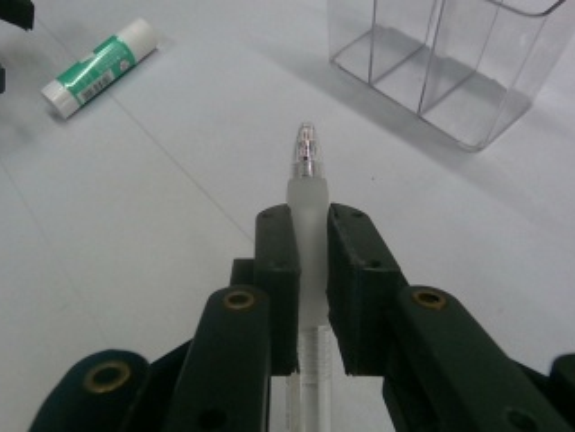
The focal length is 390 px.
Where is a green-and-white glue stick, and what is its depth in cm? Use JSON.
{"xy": [99, 67], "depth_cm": 28.9}
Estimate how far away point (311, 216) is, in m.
0.095
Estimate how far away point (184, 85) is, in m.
0.295
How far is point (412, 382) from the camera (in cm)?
6.5
